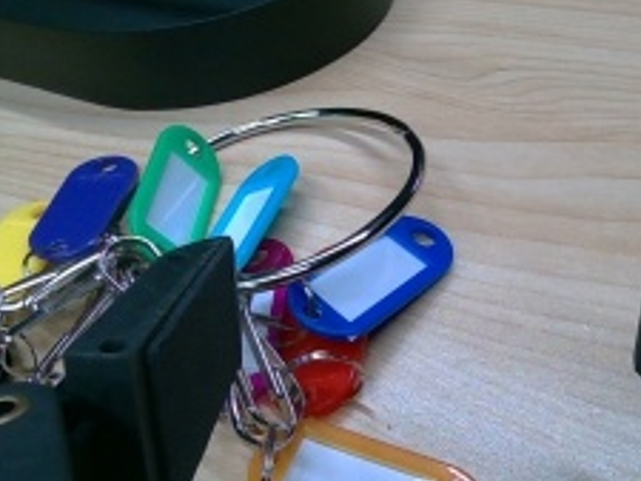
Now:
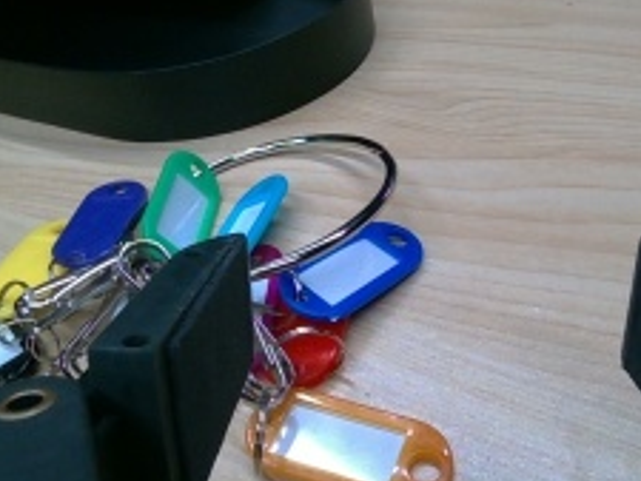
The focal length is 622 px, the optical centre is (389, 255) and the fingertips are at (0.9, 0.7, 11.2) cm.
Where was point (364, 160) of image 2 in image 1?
[385, 139]
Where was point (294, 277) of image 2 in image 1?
[306, 285]
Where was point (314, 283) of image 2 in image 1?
[329, 292]
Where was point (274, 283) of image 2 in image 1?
[282, 292]
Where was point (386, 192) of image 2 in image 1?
[413, 184]
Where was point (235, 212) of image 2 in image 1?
[237, 197]
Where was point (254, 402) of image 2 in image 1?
[259, 441]
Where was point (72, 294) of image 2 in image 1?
[50, 295]
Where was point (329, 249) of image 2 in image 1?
[347, 253]
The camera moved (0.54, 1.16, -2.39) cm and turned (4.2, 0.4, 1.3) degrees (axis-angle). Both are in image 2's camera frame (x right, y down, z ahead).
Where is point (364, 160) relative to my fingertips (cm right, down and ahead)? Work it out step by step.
Match in image 1: (385, 139)
Lens distortion: small
With the camera's turn undone = (385, 139) rotated by (-4.2, -0.4, -1.3) degrees = (379, 186)
Disparity in y = 186 - 160 = 26 px
Pixels from centre = 186 - 255 = -69 px
Depth = (focal length * move down - pixels from centre * move ahead) / disparity = (622 * 1.16 - (-69) * (-2.39)) / 26 = (721.52 - 164.91) / 26 = 556.61 / 26 = 21.4 cm
Right of the camera = (x - centre x) * depth / focal length = (364 - 389) * 21.4 / 622 = -0.9 cm
Down from the camera = (y - centre y) * depth / focal length = (160 - 255) * 21.4 / 622 = -3.3 cm
Offset = (right, down, depth) - fingertips = (-0.9, -3.3, 21.4) - (0.9, 0.7, 11.2) = (-1.8, -4.0, 10.2) cm
Between the fingers? no
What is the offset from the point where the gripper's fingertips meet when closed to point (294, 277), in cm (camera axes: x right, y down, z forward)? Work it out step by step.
Match in image 1: (306, 285)
Lens distortion: small
With the camera's turn undone = (306, 285) rotated by (-4.2, -0.4, -1.3) degrees = (302, 333)
Disparity in y = 333 - 277 = 56 px
Pixels from centre = 333 - 255 = 78 px
Depth = (focal length * move down - pixels from centre * move ahead) / disparity = (622 * 1.16 - 78 * (-2.39)) / 56 = (721.52 - (-186.42)) / 56 = 907.94 / 56 = 16.2 cm
Right of the camera = (x - centre x) * depth / focal length = (294 - 389) * 16.2 / 622 = -2.5 cm
Down from the camera = (y - centre y) * depth / focal length = (277 - 255) * 16.2 / 622 = 0.6 cm
Offset = (right, down, depth) - fingertips = (-2.5, 0.6, 16.2) - (0.9, 0.7, 11.2) = (-3.4, -0.1, 5.0) cm
Between the fingers? no
